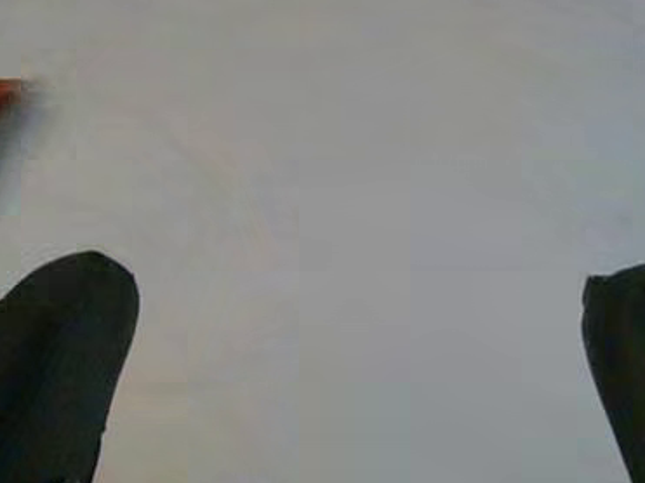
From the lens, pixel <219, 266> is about 0.331 meters away.
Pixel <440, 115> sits 0.422 meters from the camera.
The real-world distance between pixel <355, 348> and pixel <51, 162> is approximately 0.205 meters.
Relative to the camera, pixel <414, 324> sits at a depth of 0.306 meters.
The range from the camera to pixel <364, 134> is 0.409 meters.
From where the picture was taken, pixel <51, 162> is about 0.389 meters away.
